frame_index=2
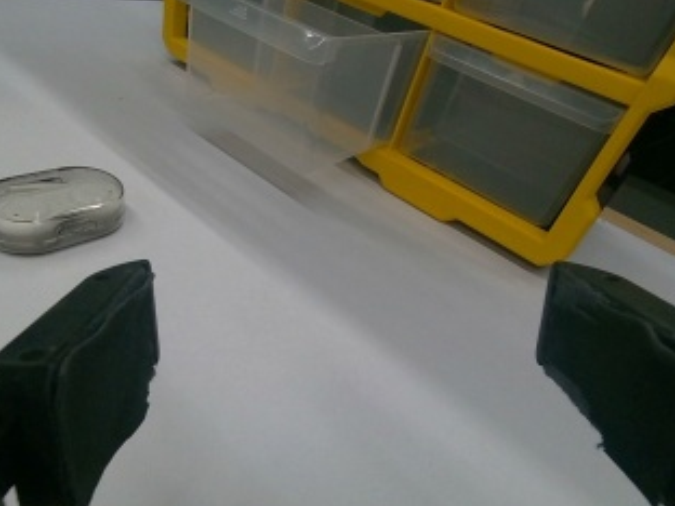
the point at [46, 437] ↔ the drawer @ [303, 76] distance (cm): 21.9
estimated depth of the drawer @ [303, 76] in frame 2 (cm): 24.4
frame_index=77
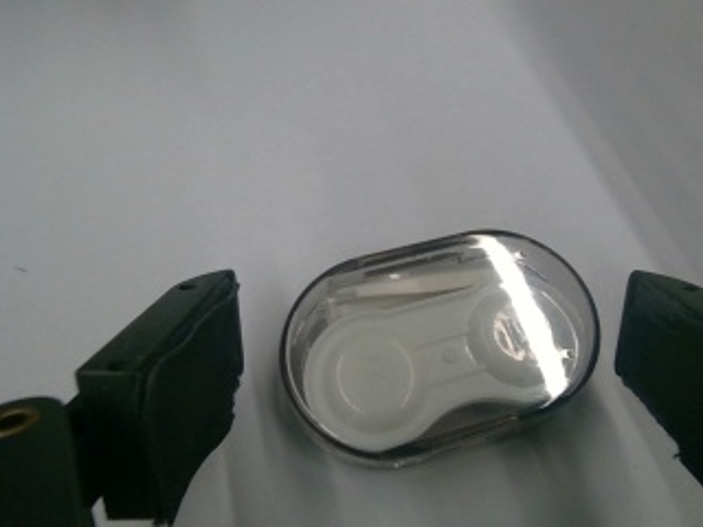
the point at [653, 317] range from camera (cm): 7.6
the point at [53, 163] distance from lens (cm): 14.0
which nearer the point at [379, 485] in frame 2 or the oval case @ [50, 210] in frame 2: point at [379, 485] in frame 2
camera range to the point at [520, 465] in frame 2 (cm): 18.4
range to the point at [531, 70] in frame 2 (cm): 27.1
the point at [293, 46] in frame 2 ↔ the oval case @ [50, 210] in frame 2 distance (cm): 14.0
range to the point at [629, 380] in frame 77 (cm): 8.7
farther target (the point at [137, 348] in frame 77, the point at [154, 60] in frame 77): point at [154, 60] in frame 77
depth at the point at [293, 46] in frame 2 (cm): 23.4
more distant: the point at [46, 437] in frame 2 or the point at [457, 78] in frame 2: point at [457, 78] in frame 2
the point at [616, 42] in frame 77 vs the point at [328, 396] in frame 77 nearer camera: point at [328, 396] in frame 77
